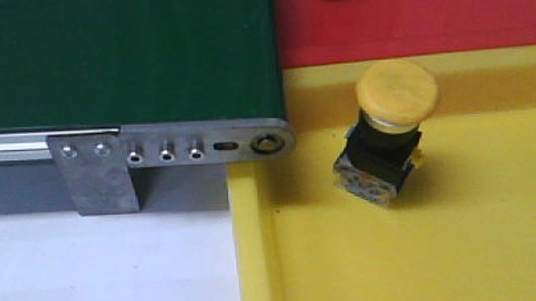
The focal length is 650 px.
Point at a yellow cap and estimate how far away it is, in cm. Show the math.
Location: (397, 92)
Edge pixels: (369, 67), (422, 120)
Span in pixels = sqrt((422 - 369)**2 + (120 - 67)**2) = 75 px
True span ~ 3.6 cm
Distance from the camera = focal length * true span / span in pixels = 650 * 3.6 / 75 = 31.2 cm
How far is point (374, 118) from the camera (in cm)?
29.5
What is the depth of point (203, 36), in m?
0.33
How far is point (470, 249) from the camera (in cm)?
33.9
